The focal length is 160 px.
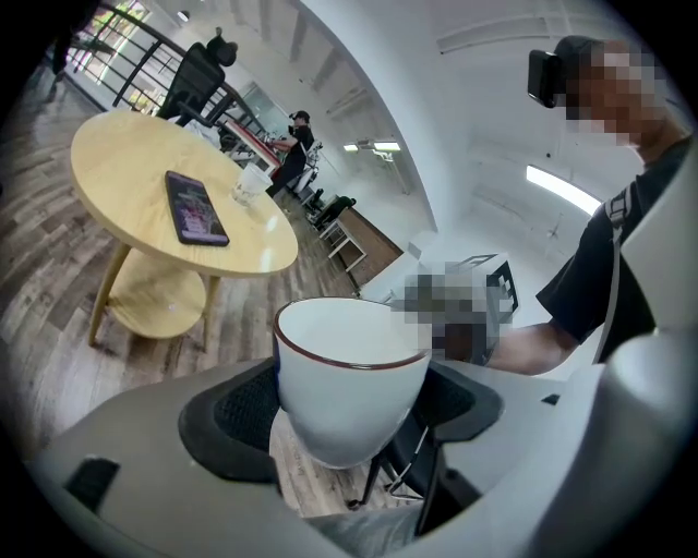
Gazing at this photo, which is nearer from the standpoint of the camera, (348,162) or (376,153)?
(376,153)

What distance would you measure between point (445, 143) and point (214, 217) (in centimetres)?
301.6

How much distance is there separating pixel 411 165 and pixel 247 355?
287.8cm

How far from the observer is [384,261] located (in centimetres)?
379.4

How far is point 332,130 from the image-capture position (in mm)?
4256

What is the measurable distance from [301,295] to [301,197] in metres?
4.790

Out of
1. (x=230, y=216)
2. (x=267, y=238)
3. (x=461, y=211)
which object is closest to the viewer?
(x=230, y=216)

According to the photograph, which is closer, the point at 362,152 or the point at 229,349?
the point at 229,349

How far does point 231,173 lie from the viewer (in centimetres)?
39.2

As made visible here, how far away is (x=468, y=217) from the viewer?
2.881 metres

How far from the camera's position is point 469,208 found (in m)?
2.880

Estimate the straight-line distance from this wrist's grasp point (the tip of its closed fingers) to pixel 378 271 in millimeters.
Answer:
3687

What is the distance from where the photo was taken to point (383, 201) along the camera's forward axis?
15.702ft

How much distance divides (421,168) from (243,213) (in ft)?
8.553

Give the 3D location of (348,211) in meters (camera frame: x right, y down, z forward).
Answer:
(-0.078, -2.308, 5.454)

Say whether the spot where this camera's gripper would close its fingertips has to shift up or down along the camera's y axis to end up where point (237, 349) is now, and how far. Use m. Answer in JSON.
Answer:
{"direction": "down", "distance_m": 0.346}

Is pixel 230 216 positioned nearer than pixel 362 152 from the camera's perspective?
Yes

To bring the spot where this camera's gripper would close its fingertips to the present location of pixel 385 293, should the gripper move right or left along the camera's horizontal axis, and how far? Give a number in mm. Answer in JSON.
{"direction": "right", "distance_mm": 683}

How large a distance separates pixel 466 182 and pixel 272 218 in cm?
347.7

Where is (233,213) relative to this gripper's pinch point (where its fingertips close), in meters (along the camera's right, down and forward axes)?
(-0.251, -0.190, 0.178)

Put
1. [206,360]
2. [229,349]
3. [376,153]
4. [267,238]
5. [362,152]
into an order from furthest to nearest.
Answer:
[362,152] > [376,153] > [229,349] > [206,360] > [267,238]

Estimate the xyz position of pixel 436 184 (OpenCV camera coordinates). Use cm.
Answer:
(140.7, -153.9, 230.1)

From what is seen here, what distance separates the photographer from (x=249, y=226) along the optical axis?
1.022 ft

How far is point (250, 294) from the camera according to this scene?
1.156 meters

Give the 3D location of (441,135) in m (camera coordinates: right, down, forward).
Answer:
(1.308, -2.075, 1.753)

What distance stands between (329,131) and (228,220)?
617.4 cm

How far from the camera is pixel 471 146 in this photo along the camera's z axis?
1.923 meters
